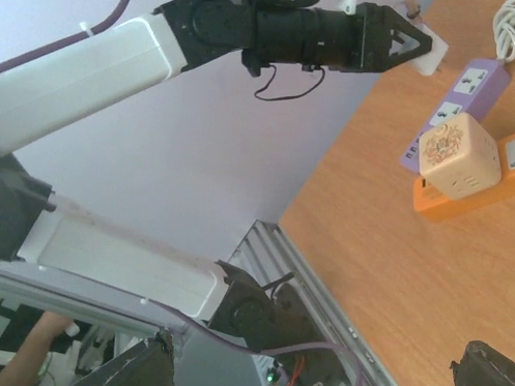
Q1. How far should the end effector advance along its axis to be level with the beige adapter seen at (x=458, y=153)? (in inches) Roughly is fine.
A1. 11 in

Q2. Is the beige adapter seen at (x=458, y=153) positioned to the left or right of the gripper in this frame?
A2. right

